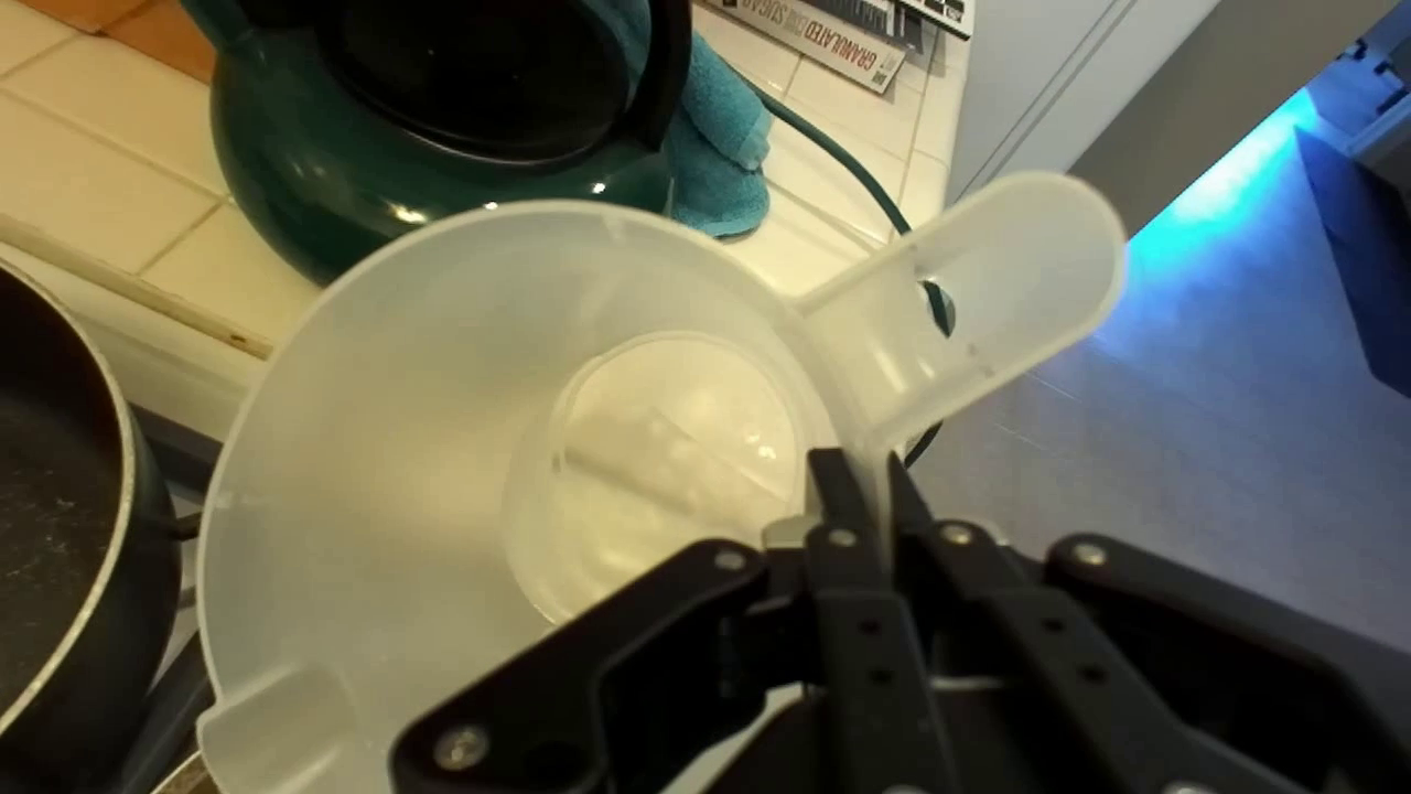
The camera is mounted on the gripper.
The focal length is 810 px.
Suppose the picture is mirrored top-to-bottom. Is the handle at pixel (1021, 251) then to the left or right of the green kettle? right
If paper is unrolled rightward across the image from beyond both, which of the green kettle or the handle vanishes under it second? the handle
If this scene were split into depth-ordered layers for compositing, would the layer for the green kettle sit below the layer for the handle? yes
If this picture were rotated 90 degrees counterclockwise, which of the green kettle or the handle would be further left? the green kettle
